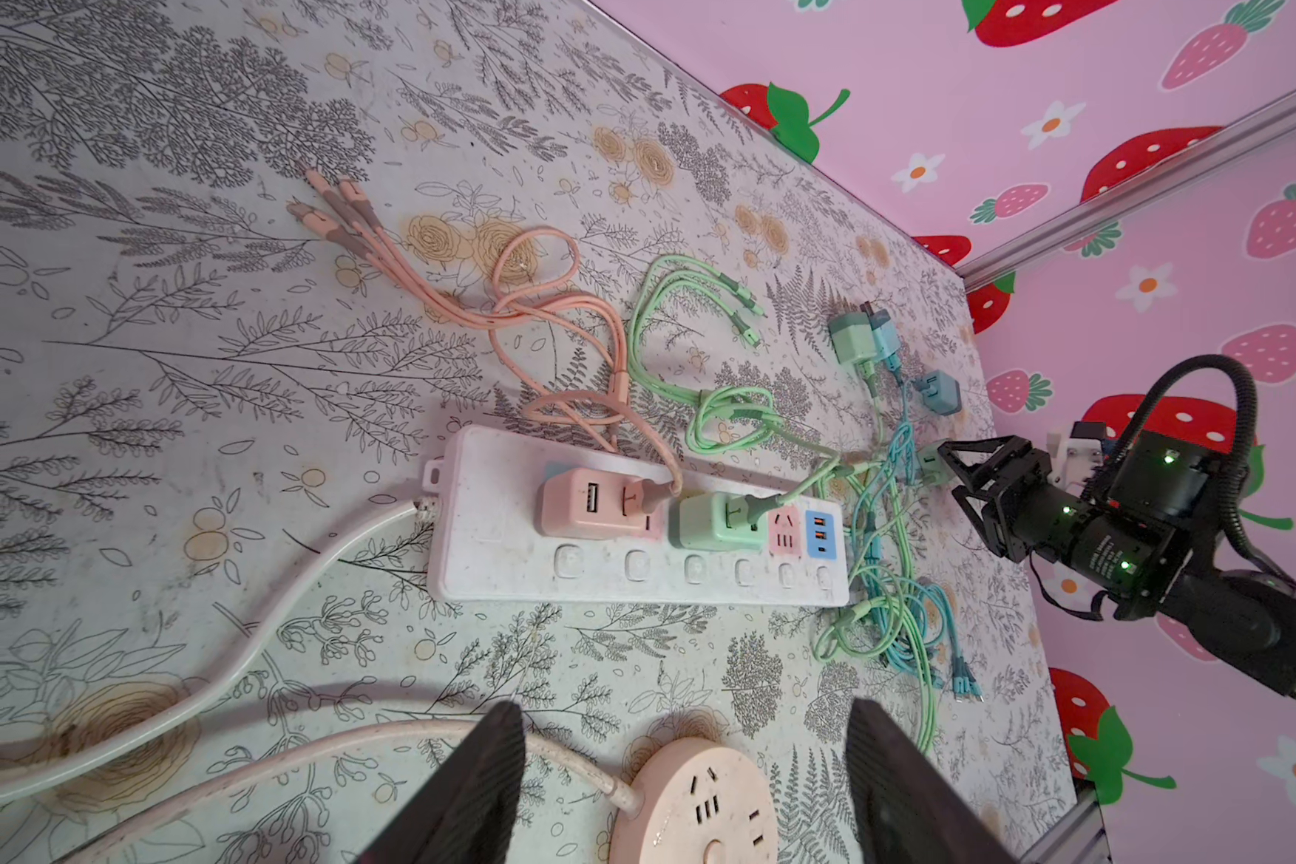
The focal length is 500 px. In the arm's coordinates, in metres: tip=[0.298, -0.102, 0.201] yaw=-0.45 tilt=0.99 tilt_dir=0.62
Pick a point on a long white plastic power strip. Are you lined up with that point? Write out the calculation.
Long white plastic power strip: pixel (490, 557)
Spot straight below the gripper: (446, 681)
Gap right in the image: about 0.004 m
Gap up in the image: about 0.052 m
Image right, in the arm's axes = (cos(yaw), sin(yaw)) = (cos(-0.45), sin(-0.45)) = (0.900, -0.435)
Image up, in the arm's axes = (-sin(yaw), cos(yaw)) = (0.435, 0.900)
Move = gap right * image right + gap up * image up = 0.004 * (0.900, -0.435) + 0.052 * (0.435, 0.900) = (0.026, 0.045) m
Target = tip + move = (0.298, -0.102) + (0.026, 0.045) = (0.324, -0.057) m
Length of the move = sqrt(0.026^2 + 0.045^2) = 0.052 m
Lined up (within 0.02 m)? 0.052 >= 0.02, so no
